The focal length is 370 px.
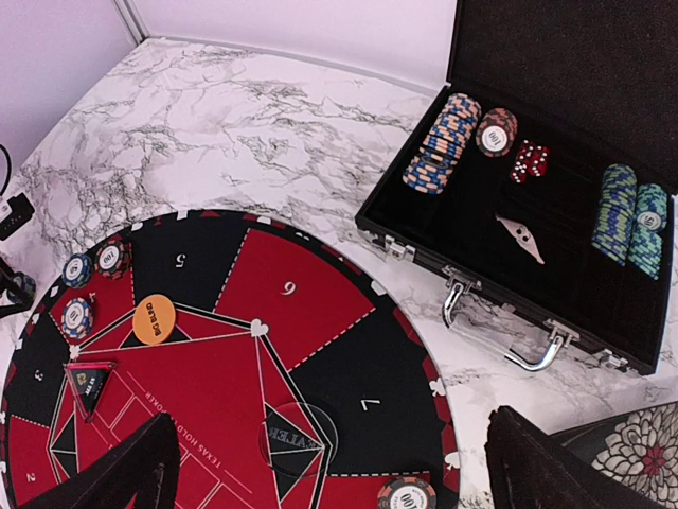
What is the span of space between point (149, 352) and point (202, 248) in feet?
0.37

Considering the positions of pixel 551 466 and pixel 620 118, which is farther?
pixel 620 118

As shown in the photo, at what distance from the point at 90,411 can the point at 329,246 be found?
0.927 feet

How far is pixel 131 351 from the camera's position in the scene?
0.992ft

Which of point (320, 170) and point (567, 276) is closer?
point (567, 276)

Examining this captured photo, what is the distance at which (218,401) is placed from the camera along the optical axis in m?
0.28

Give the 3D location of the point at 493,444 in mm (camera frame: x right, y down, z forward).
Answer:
(48, 56, 89)

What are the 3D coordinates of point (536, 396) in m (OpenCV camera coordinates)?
(0.168, 0.117, 0.249)

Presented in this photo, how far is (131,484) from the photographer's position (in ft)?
0.21

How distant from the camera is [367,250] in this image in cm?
32.5

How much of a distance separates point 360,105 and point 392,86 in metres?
0.05

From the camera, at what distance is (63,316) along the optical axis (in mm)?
312

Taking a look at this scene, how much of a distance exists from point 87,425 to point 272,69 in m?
0.49

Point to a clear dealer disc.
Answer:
[300,435]

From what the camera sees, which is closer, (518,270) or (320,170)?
(518,270)

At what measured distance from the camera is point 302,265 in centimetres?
32.3

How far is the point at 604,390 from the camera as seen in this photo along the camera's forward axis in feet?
0.78

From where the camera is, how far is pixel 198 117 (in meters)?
0.44
